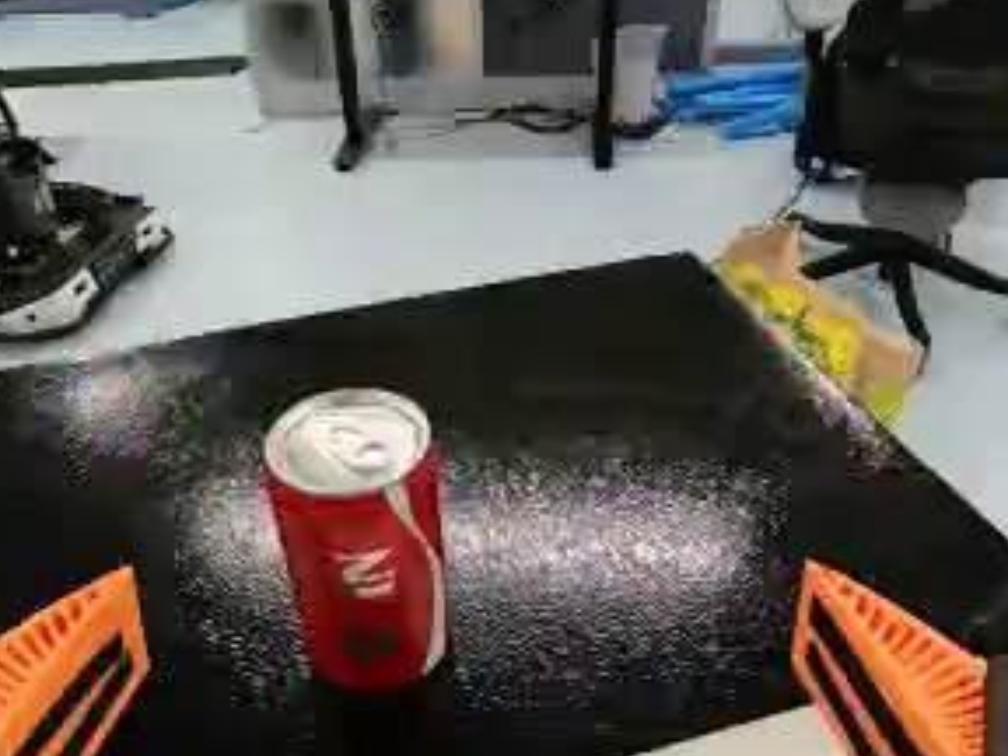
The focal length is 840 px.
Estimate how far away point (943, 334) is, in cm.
190.1
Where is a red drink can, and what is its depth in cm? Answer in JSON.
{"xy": [362, 544], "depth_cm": 26.3}
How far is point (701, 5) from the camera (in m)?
2.929
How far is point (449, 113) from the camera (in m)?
3.155
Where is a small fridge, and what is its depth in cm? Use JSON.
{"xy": [635, 446], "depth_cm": 41.9}
